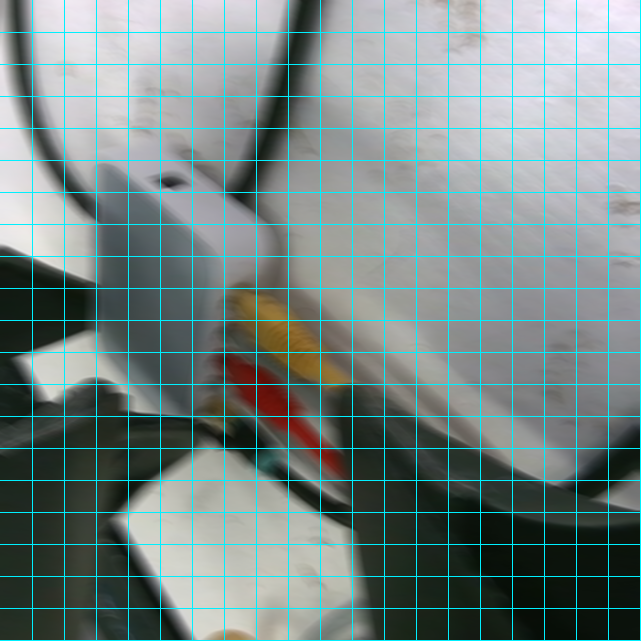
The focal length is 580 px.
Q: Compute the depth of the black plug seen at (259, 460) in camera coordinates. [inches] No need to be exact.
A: 8
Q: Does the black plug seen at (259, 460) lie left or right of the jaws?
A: right
